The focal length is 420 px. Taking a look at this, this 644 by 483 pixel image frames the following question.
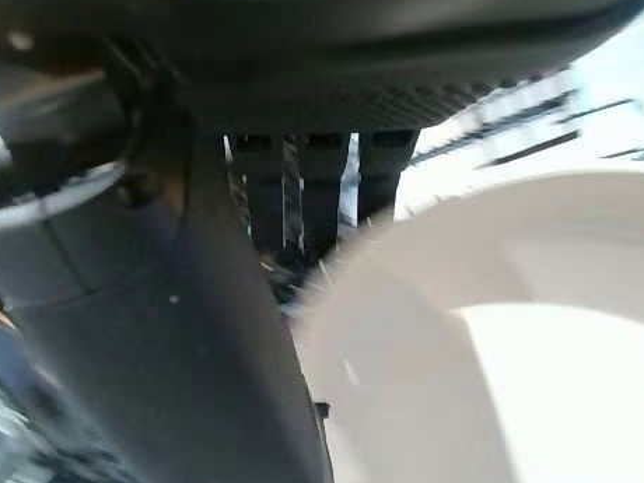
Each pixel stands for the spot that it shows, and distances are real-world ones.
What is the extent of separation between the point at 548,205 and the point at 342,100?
11.7 centimetres

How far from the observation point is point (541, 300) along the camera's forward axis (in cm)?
16.9

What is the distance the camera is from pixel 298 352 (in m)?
0.145

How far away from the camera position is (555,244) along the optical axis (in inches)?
6.38

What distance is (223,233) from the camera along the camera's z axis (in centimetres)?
6.0

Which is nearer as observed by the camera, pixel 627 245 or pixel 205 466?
pixel 205 466

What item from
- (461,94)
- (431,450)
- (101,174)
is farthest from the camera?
(431,450)

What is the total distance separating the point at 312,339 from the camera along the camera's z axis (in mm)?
150

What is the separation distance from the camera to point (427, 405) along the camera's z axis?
15.7 centimetres

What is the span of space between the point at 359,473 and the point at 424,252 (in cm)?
8.4

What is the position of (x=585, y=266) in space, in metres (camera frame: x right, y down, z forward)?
(0.094, 0.010, 0.162)

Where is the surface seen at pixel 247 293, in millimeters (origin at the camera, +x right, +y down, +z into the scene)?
(-12, 8, 67)

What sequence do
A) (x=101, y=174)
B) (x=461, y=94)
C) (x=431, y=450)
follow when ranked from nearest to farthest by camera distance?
(x=101, y=174)
(x=461, y=94)
(x=431, y=450)

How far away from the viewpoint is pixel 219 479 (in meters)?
0.075

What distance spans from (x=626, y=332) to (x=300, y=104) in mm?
158

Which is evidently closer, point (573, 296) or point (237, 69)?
point (237, 69)

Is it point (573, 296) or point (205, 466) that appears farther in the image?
point (573, 296)

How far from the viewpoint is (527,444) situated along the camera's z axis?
0.485 feet

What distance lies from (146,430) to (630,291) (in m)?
0.167

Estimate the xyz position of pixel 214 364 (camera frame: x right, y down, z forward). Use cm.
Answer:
(-1.7, 1.9, 6.2)

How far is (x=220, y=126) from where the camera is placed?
0.204 ft

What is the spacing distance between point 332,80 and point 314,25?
0.011 metres

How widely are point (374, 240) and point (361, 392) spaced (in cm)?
5.7
